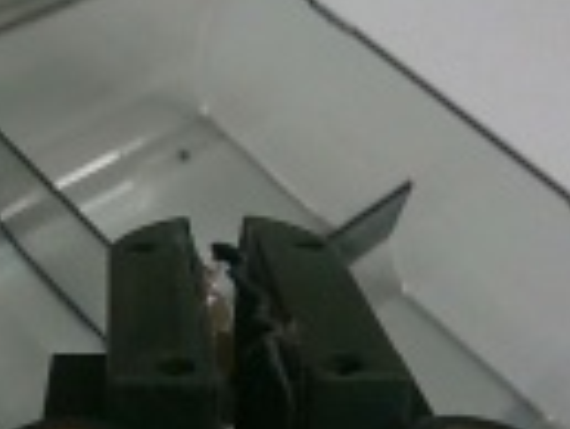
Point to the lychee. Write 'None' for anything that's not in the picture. None
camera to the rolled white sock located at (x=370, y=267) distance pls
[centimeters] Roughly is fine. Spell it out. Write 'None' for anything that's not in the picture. None
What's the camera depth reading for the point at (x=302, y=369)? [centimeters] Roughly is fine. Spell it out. eight centimetres
